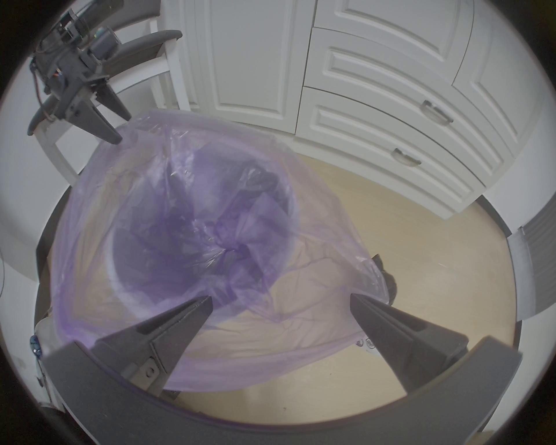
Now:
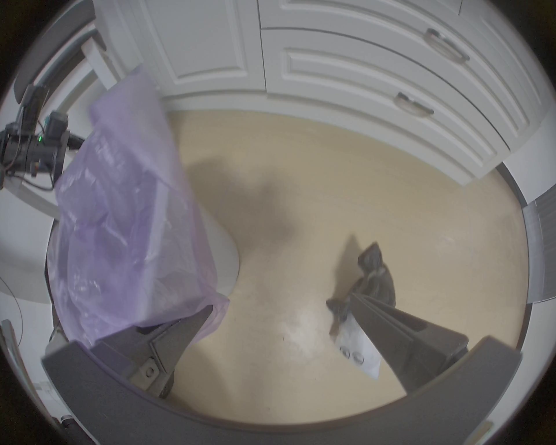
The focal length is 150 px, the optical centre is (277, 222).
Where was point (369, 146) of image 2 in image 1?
[369, 186]
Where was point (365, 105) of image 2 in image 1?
[369, 155]
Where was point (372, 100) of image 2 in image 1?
[375, 152]
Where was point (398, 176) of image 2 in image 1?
[391, 210]
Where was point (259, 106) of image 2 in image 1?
[286, 144]
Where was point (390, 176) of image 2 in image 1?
[385, 210]
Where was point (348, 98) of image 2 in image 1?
[357, 149]
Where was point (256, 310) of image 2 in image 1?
[282, 309]
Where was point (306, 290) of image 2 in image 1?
[324, 293]
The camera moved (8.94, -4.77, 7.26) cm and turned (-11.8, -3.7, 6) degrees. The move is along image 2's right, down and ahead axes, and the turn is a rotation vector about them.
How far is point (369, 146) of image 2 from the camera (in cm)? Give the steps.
Same point in image 1: (369, 186)
Lens distortion: too large to triangulate
Estimated depth ≈ 38.2 cm
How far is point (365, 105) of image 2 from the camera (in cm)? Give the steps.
Same point in image 1: (369, 155)
Lens distortion: too large to triangulate
Estimated depth ≈ 30.0 cm
